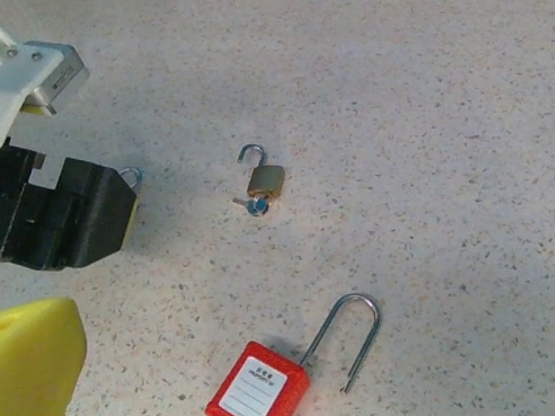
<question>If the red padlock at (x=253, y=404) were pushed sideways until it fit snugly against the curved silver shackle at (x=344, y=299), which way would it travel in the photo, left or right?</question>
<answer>right</answer>
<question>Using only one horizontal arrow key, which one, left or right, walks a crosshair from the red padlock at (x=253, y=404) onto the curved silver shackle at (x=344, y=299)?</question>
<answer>right</answer>
